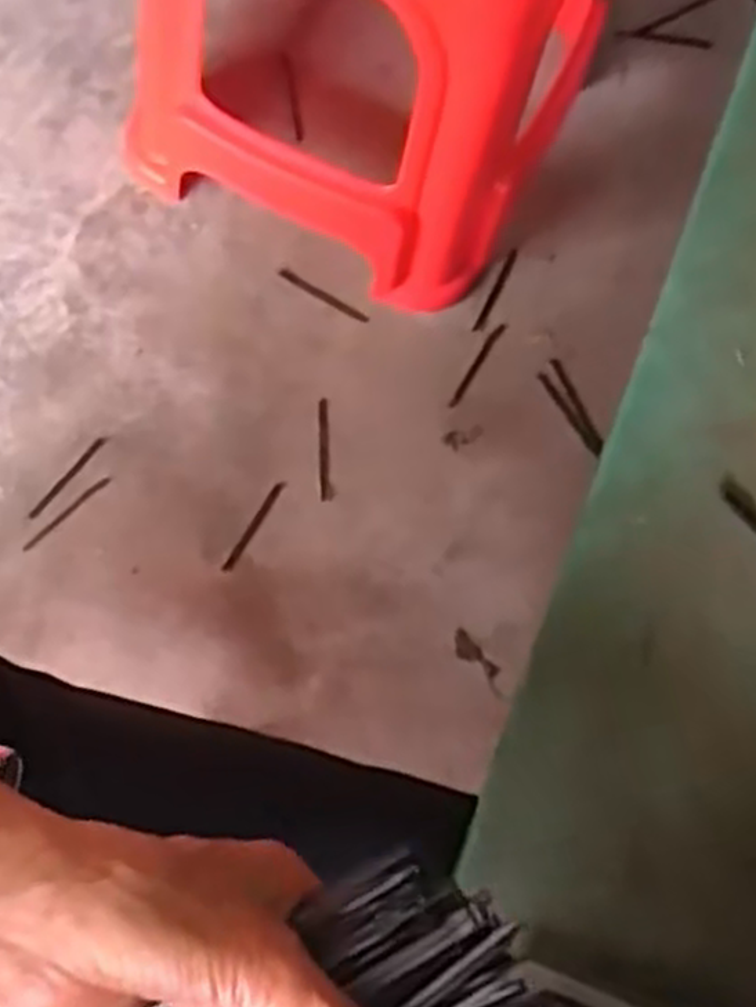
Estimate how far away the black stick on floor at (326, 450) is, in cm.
109.0
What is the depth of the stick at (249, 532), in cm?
104.8
